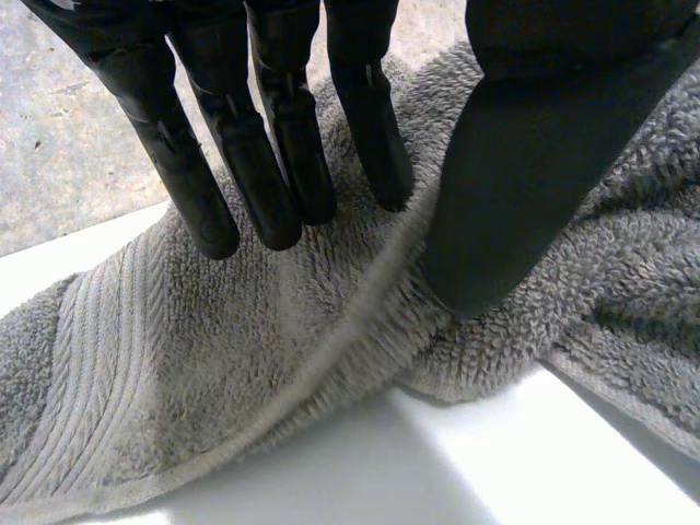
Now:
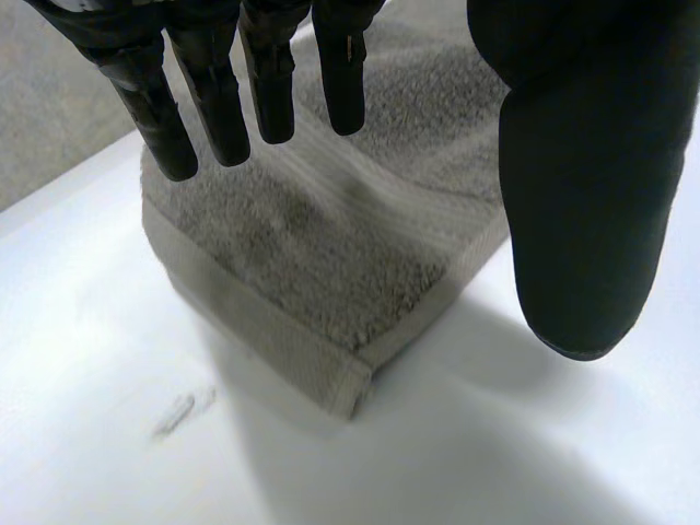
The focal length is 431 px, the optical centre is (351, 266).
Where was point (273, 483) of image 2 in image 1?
out of view
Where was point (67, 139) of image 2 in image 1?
out of view
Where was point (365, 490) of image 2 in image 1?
out of view
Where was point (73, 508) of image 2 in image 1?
out of view
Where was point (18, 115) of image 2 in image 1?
out of view
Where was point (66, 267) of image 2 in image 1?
out of view
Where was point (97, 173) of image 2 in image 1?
out of view
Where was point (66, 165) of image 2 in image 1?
out of view
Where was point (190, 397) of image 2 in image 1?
out of view
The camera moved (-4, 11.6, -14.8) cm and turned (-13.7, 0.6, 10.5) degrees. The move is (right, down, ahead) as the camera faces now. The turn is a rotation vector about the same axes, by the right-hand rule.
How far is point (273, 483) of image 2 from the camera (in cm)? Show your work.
Same point in image 1: out of view, so can't triangulate
Depth: about 12.5 cm
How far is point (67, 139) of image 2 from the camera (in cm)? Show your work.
Same point in image 1: out of view, so can't triangulate
Depth: about 57.7 cm
